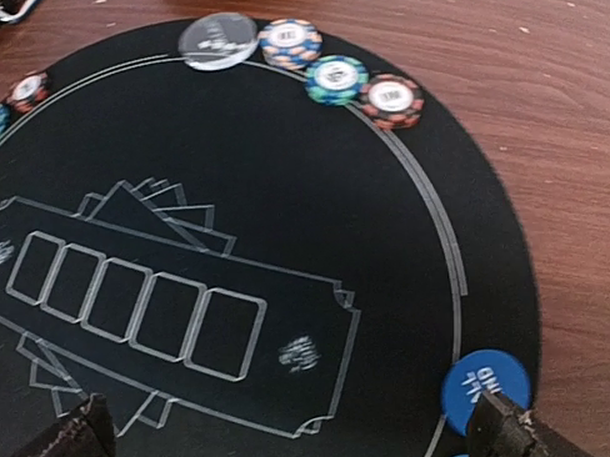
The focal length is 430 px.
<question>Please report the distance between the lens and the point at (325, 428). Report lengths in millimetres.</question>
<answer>200 millimetres</answer>
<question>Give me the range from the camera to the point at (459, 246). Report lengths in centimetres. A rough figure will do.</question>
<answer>23 centimetres</answer>
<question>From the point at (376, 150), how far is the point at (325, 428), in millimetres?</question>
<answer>166 millimetres</answer>
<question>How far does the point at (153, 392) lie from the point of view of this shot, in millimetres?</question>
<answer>211 millimetres</answer>
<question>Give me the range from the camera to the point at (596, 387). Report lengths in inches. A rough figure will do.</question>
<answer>8 inches</answer>
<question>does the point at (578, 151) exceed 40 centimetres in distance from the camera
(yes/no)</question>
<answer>no</answer>
